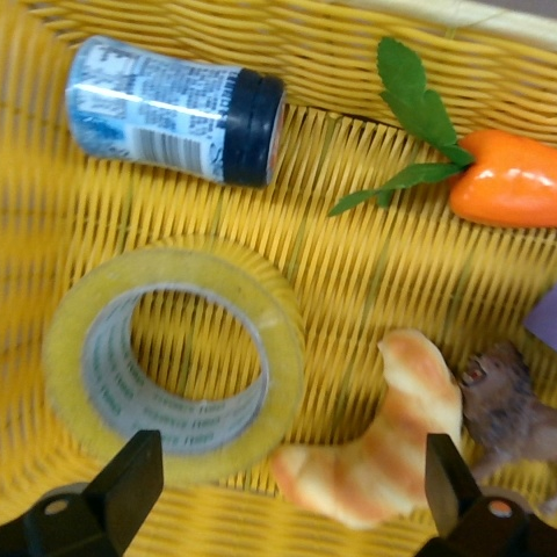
Question: Forward gap along the approach axis between gripper tips and the striped croissant-shaped toy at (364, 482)? Measure in m.
Answer: I'd say 0.06 metres.

Question: how far to strafe and how far to raise or lower to aim at the tape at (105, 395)
Measure in m.
Answer: The move is 0.09 metres left and 0.00 metres up.

Question: How far left or right should I steer the arm to line up with the striped croissant-shaped toy? Measure in m.
Answer: Estimate: 0.03 metres right.

Question: Going 0.03 metres along the direction the fingers point: short of the tape still? True or false?
Answer: true

Question: Please tell me if, in the camera image, the end effector must shift up or down to be aimed at the striped croissant-shaped toy.
Answer: Down in the wrist-cam view.

